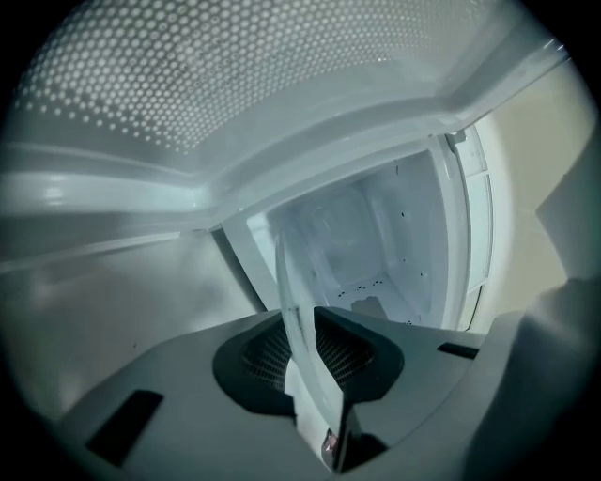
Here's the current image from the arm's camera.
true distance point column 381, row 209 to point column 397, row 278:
18 centimetres
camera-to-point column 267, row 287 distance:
14 centimetres
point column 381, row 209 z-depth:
30 centimetres
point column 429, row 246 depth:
17 centimetres
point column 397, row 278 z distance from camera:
31 centimetres
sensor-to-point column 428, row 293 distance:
19 centimetres
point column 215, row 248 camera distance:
14 centimetres
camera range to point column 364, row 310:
29 centimetres
